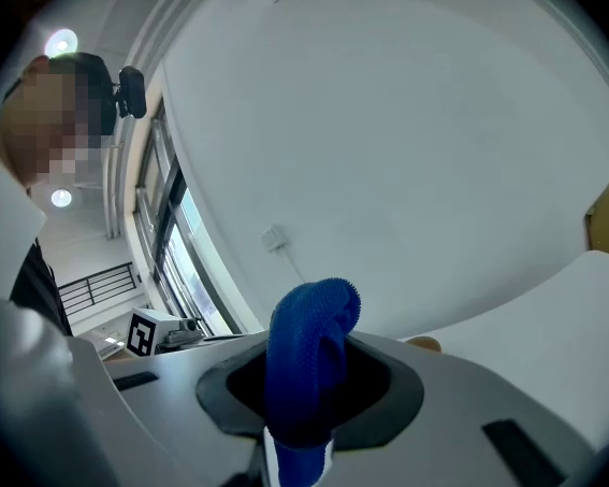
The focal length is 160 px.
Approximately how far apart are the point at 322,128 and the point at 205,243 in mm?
1502

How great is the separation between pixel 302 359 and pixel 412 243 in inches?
18.64

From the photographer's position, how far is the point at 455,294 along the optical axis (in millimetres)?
363

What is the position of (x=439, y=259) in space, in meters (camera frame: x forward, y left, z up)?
(0.378, -0.387, -0.043)

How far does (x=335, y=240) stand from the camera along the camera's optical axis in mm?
527

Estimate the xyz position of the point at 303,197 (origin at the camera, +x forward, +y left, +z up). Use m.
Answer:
(0.552, 0.004, 0.160)

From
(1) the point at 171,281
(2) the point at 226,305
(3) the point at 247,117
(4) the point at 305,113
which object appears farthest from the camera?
(1) the point at 171,281

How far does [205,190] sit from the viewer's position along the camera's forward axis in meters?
0.808

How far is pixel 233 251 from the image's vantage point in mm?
780

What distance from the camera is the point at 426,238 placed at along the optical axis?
38.9cm

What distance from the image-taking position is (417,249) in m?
0.407

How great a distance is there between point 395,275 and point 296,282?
36.8cm

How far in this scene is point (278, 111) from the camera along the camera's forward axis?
52.4cm

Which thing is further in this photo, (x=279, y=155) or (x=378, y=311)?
(x=279, y=155)

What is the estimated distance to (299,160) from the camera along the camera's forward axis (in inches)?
20.88

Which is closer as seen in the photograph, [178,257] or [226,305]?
[226,305]

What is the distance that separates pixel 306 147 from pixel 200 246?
156.9 centimetres

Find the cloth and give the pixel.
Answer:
(308,333)
